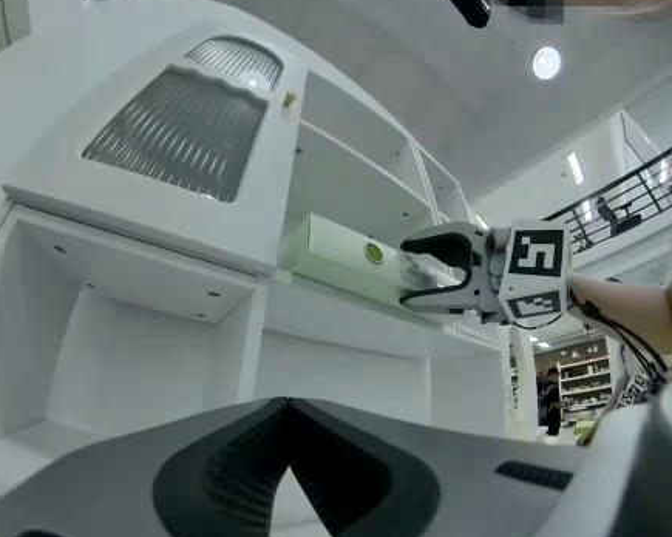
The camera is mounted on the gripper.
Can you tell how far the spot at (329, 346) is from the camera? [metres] 0.54 metres
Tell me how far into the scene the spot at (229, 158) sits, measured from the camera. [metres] 0.25 metres
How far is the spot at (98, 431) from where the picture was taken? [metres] 0.20 metres
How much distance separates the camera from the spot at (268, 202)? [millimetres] 255 millimetres
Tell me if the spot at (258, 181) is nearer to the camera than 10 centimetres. No
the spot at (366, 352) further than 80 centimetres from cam No
